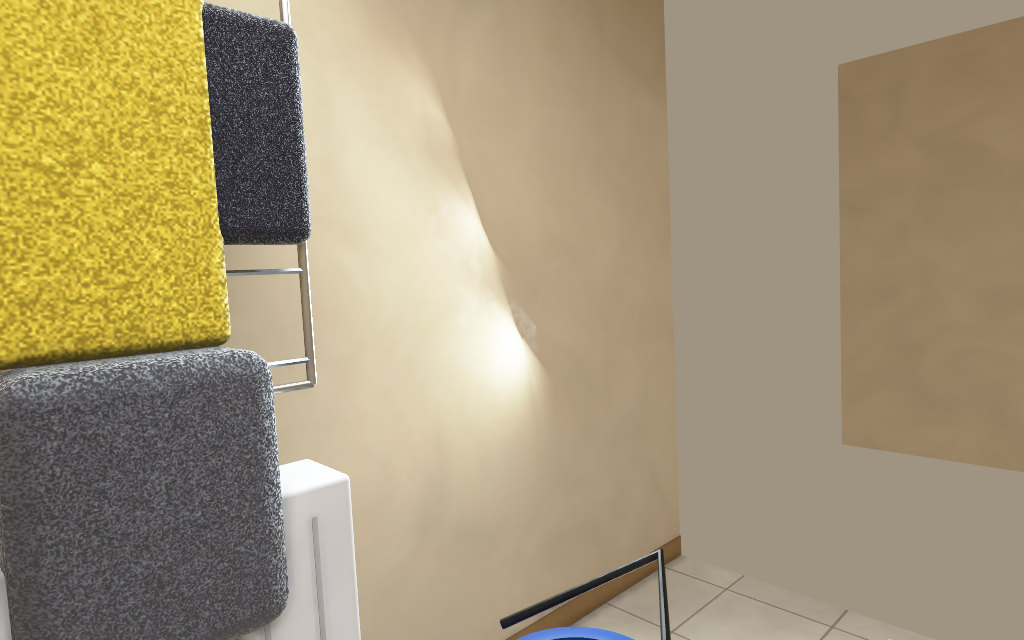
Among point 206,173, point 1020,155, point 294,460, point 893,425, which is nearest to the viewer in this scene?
point 206,173

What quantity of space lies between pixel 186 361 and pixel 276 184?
14.68 inches

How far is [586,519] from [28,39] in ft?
6.895

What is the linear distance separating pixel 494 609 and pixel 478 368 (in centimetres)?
80.0

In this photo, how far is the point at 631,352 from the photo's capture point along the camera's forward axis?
8.275 feet

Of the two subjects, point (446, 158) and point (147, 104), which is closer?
point (147, 104)

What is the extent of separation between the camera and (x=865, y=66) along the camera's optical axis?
404.7 cm

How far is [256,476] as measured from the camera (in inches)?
39.84

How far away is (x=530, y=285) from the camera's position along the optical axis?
2116 millimetres

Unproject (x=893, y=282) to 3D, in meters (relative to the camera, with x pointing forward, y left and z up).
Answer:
(4.036, -2.487, 0.244)

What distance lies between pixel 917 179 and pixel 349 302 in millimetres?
3822

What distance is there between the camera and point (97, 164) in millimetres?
950

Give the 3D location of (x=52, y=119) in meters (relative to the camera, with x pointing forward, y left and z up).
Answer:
(0.911, 0.676, 0.295)

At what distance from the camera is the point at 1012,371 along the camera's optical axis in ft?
11.908

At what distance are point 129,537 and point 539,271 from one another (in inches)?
58.69

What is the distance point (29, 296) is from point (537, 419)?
1.530 meters

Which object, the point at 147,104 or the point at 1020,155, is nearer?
the point at 147,104

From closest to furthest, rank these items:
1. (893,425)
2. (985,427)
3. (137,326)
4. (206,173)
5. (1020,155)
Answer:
(137,326) < (206,173) < (1020,155) < (985,427) < (893,425)

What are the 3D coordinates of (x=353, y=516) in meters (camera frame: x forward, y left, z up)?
(1.670, 0.427, -0.530)

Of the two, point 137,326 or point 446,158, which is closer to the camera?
point 137,326

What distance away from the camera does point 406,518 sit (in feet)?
5.863

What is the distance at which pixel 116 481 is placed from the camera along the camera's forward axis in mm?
877

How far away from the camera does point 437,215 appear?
1842mm
